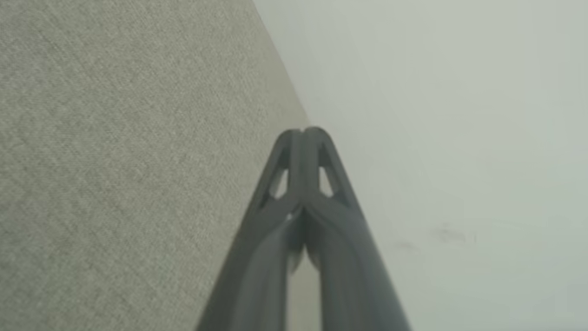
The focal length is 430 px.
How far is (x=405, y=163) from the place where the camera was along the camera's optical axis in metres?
0.810

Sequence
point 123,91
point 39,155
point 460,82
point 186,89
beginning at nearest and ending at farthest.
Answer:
1. point 39,155
2. point 123,91
3. point 186,89
4. point 460,82

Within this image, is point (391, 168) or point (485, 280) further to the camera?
point (485, 280)

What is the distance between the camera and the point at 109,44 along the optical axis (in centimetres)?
21.3

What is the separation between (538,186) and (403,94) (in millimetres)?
348

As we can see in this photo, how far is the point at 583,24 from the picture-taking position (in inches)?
22.72

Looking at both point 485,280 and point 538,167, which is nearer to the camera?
point 538,167

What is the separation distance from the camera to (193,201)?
256mm

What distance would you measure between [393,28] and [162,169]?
492mm

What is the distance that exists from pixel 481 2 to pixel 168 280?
1.848 feet

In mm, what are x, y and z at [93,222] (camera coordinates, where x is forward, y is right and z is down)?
(193, -86, 24)

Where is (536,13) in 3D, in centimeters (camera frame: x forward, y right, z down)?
(57.5, 35.4, -22.1)

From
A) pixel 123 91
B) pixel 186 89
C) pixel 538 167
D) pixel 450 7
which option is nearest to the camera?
pixel 123 91

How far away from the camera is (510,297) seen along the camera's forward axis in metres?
1.068

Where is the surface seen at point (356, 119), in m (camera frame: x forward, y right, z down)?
(0.754, 0.111, -0.084)

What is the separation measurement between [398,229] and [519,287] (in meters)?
0.365

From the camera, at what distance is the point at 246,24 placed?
0.378 m

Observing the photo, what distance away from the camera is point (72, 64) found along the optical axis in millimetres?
192

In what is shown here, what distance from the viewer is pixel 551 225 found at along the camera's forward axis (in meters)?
0.874

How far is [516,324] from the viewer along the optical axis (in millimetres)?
1148

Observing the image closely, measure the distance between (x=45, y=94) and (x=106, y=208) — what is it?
0.056 meters

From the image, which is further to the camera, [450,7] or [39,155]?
[450,7]

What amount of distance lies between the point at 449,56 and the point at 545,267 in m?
0.620
